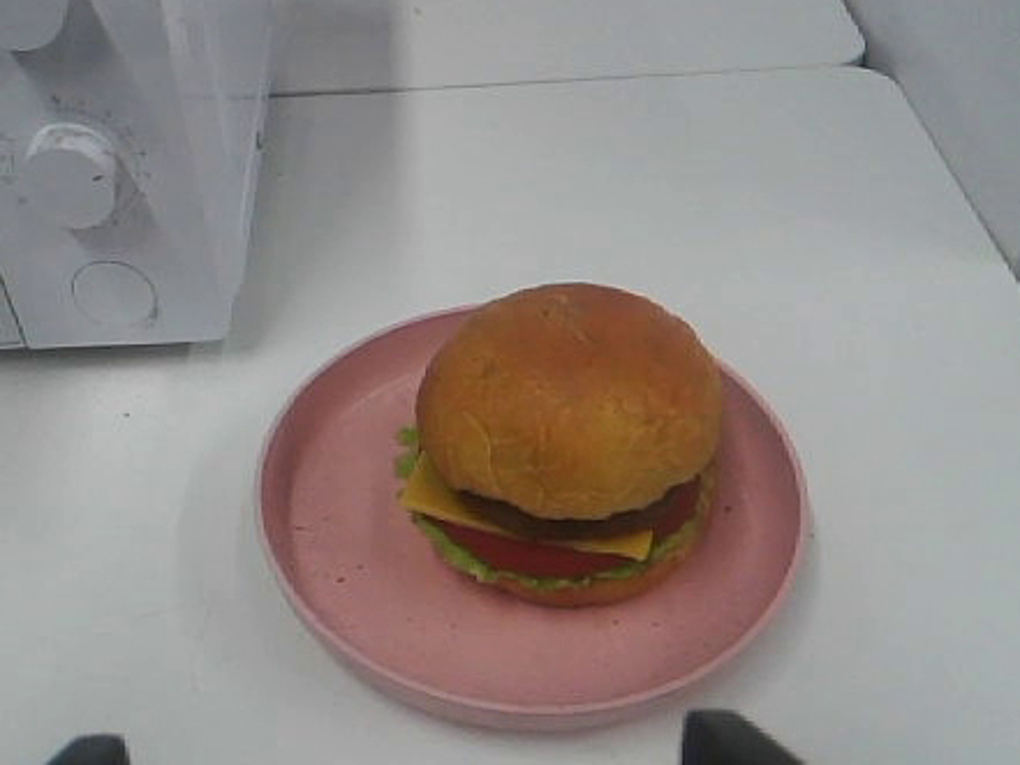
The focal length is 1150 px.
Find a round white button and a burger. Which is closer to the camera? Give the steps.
Round white button: at (114, 290), depth ~ 49.3 cm
Burger: at (560, 461), depth ~ 37.7 cm
Compare the depths: 37.7 < 49.3
Closer: burger
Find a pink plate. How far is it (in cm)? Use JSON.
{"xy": [459, 648], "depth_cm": 42.5}
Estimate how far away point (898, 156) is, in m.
0.633
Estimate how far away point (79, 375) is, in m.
0.540
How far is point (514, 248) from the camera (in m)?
0.591
